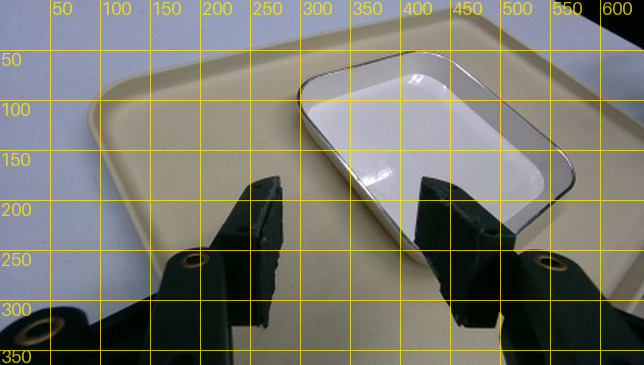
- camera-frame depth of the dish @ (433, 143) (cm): 24
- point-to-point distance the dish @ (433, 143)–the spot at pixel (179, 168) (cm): 17
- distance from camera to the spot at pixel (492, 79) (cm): 31
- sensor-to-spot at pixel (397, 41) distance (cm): 31
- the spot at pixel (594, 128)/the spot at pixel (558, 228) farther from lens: spot at pixel (594, 128)
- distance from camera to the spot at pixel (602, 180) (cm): 25
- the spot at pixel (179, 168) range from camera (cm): 19
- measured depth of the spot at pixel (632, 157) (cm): 28
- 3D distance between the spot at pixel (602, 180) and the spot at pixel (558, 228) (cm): 8
